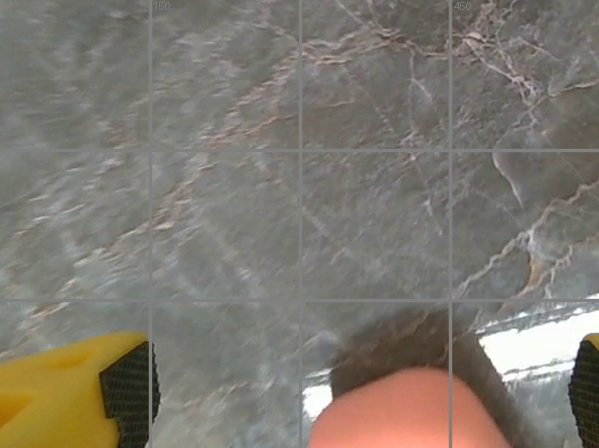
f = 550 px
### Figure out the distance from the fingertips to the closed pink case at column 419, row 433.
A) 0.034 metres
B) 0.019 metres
A) 0.034 metres

